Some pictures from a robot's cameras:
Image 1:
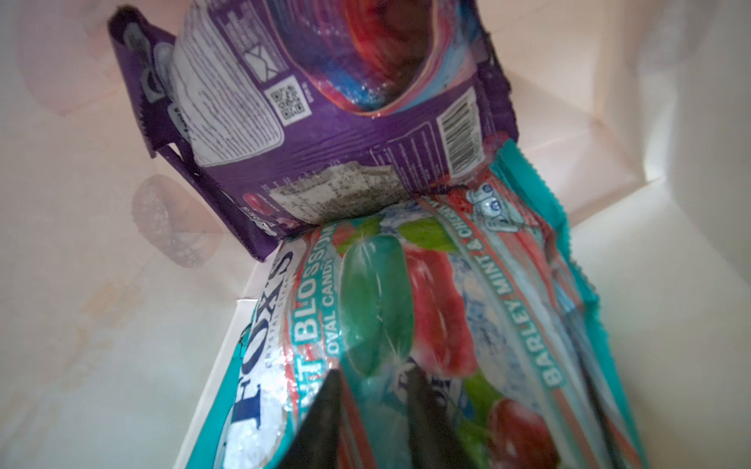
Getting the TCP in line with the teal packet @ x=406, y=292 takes 12 millimetres right and 30 millimetres up.
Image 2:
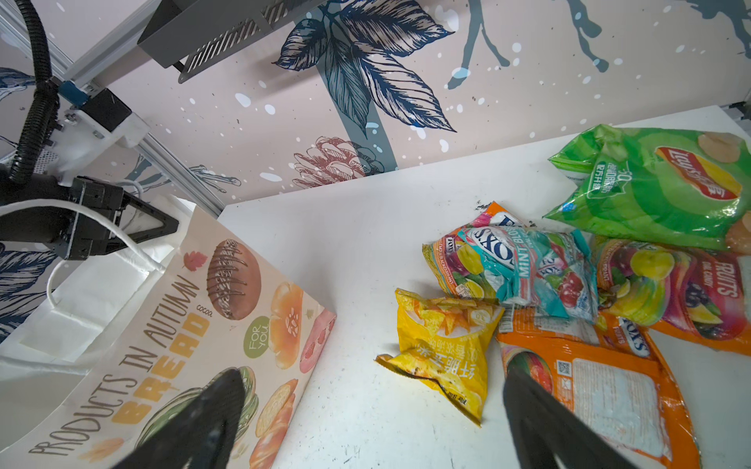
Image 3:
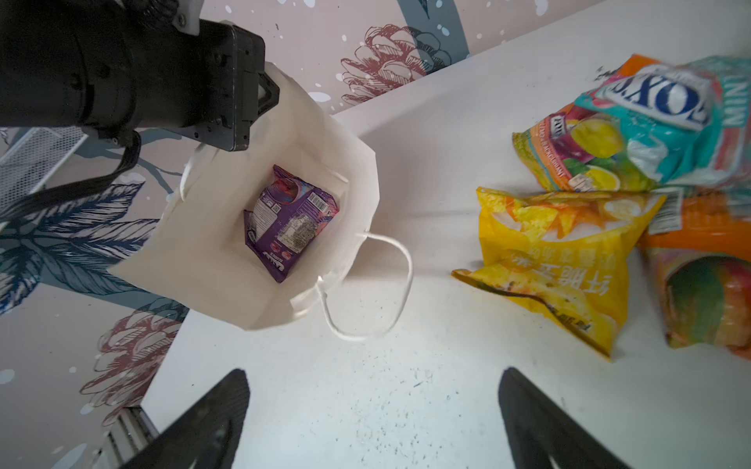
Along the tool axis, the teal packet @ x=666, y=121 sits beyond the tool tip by 132 millimetres.
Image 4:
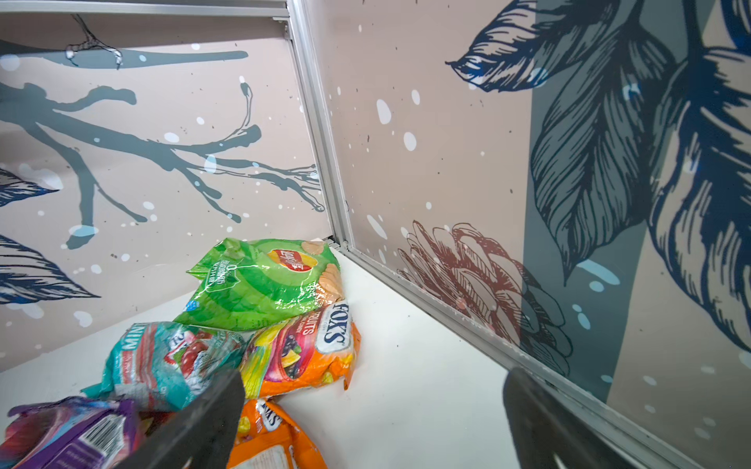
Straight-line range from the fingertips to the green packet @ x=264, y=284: 269 millimetres.
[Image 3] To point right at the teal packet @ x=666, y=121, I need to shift 206 millimetres right and 68 millimetres up.
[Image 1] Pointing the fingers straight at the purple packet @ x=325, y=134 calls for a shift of 16 millimetres left and 74 millimetres up.
